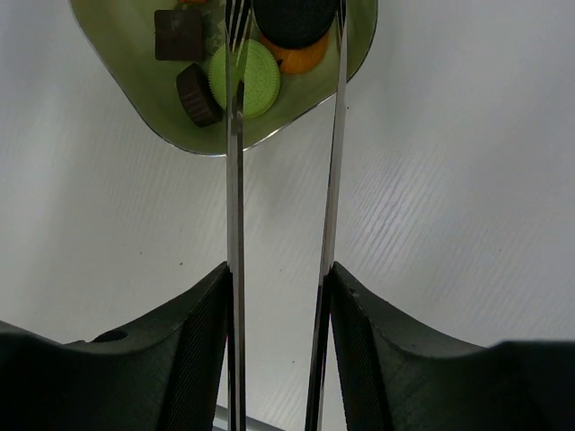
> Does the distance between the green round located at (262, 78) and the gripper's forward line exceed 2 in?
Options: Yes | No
No
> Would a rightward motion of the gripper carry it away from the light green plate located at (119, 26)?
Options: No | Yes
Yes
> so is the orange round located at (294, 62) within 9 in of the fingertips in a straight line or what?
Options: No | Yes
Yes
